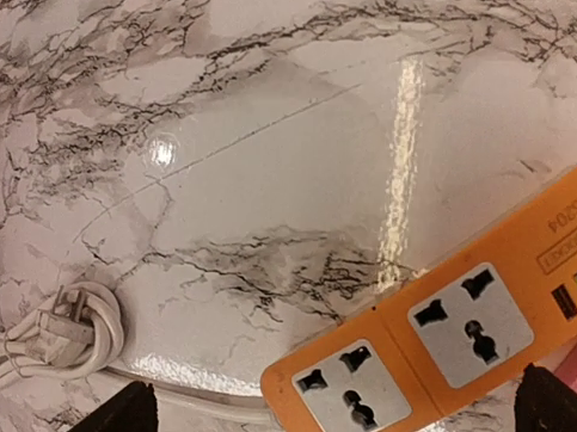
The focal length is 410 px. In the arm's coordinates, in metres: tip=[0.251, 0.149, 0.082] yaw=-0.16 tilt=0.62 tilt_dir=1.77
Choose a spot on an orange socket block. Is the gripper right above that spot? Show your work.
Orange socket block: at (523, 289)
Where the gripper would land: (361, 362)
Error right in the image ≈ 0.056 m
Error up in the image ≈ 0.024 m
Image right, in the arm's axes = (cos(yaw), sin(yaw)) = (cos(-0.16), sin(-0.16)) = (0.987, -0.159)
Image up, in the arm's axes = (-sin(yaw), cos(yaw)) = (0.159, 0.987)
Move = error right * image right + error up * image up = 0.056 * (0.987, -0.159) + 0.024 * (0.159, 0.987) = (0.059, 0.015) m
Goal = tip + move = (0.251, 0.149) + (0.059, 0.015) = (0.310, 0.164) m
Distance to move = sqrt(0.059^2 + 0.015^2) = 0.061 m
Lined up (within 0.02 m)? 0.061 >= 0.02, so no
